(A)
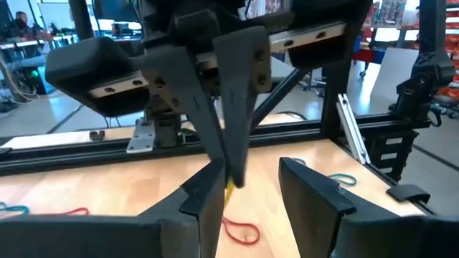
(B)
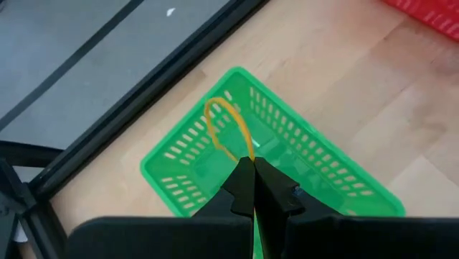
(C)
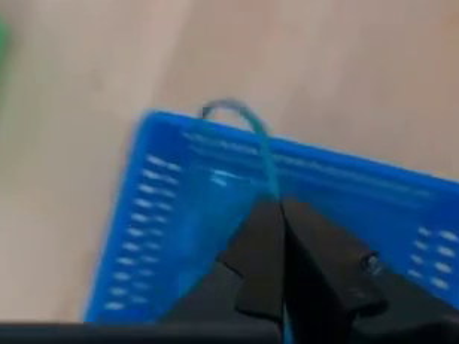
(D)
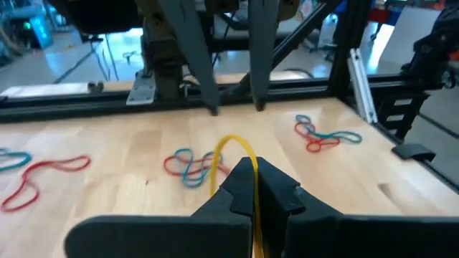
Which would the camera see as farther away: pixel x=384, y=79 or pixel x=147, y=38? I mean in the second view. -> Pixel x=147, y=38 is more distant.
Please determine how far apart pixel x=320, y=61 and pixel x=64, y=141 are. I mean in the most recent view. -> Straight line: 320.4cm.
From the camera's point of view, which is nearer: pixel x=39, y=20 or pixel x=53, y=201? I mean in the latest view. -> Pixel x=53, y=201 is in front.
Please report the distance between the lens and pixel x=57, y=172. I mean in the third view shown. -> Around 27.6cm.
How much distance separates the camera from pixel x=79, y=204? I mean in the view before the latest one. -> That's 27.3cm.
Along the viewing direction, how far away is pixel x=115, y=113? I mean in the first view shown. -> Looks like 17.5cm.
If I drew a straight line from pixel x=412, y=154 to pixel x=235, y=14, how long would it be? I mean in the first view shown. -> Just about 238.4cm.
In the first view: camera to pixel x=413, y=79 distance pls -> The camera is 54.7cm from pixel x=413, y=79.
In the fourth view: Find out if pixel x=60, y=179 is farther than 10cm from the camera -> yes
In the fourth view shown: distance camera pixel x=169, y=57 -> Close to 41.0cm.
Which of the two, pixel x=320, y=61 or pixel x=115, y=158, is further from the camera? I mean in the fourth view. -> It would be pixel x=320, y=61.
